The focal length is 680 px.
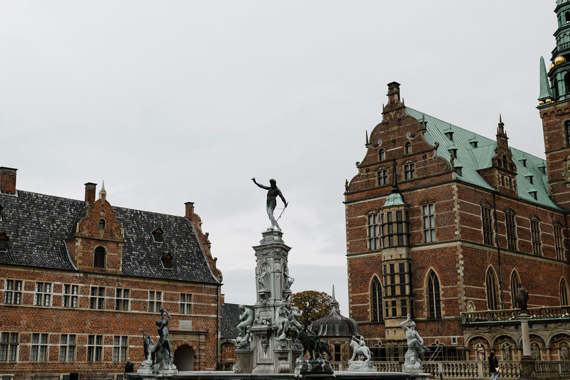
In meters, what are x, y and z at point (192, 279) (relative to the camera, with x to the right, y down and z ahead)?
(-5.97, 5.81, 44.11)

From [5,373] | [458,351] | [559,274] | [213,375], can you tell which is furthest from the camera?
[559,274]

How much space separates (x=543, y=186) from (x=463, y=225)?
16062 mm

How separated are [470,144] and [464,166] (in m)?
5.00

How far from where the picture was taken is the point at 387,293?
45.3 metres

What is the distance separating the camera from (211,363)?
4362cm

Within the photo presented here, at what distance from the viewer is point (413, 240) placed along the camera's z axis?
45.6 m

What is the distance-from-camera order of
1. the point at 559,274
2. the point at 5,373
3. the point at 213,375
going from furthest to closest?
1. the point at 559,274
2. the point at 5,373
3. the point at 213,375

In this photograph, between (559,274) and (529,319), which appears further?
(559,274)

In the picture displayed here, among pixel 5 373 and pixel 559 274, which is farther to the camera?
pixel 559 274

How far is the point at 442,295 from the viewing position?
43517 millimetres

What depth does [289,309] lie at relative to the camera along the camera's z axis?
2303 cm

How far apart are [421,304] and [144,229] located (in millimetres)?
18715

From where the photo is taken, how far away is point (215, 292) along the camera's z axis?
45.3 m

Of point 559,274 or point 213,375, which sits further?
point 559,274

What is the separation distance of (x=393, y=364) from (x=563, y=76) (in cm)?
3119

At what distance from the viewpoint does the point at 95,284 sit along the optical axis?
39770 millimetres

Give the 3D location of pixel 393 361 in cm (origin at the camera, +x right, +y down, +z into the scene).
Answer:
(672, 1062, 4266)

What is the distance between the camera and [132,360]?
40417 mm

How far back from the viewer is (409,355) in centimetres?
2652

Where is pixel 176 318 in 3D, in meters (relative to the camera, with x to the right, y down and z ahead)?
(-6.81, 8.11, 42.84)

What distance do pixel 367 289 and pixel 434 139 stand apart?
11.5 metres

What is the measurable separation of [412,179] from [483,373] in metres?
15.9
